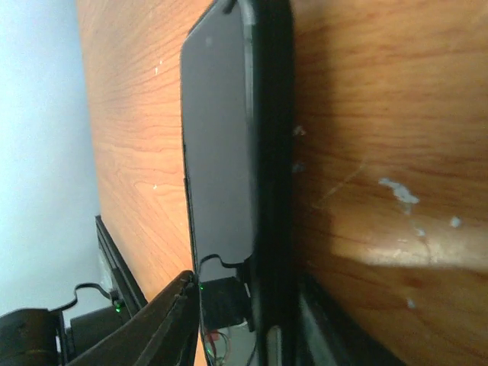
shift to point the jaws at the black phone: 0.1 inches left / 2.4 inches up
